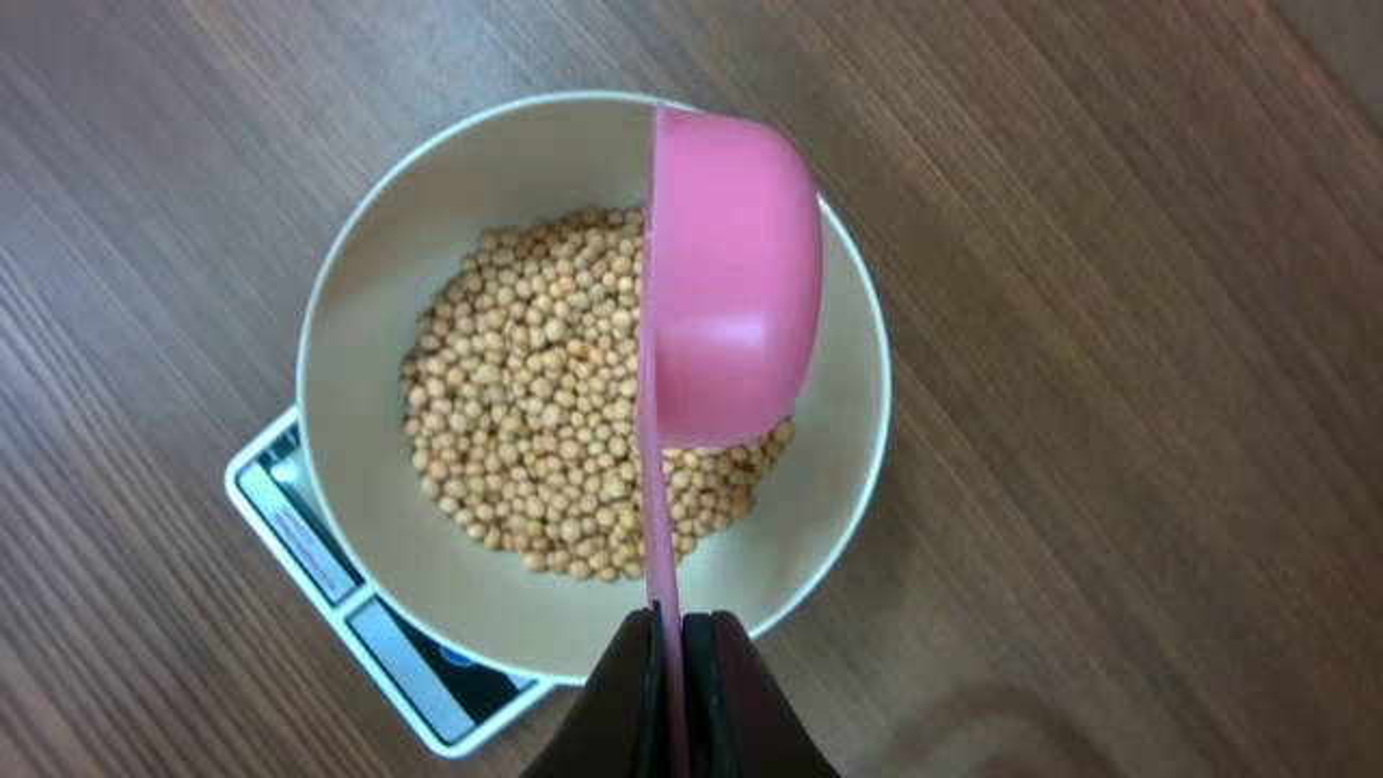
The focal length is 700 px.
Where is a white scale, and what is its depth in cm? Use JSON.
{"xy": [459, 701], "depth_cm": 27.7}
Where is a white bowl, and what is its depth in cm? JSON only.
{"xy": [541, 158], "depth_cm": 22.0}
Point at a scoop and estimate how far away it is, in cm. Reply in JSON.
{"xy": [731, 240], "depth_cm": 11.8}
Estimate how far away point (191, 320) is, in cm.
29.7
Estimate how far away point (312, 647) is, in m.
0.293
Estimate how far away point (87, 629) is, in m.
0.292
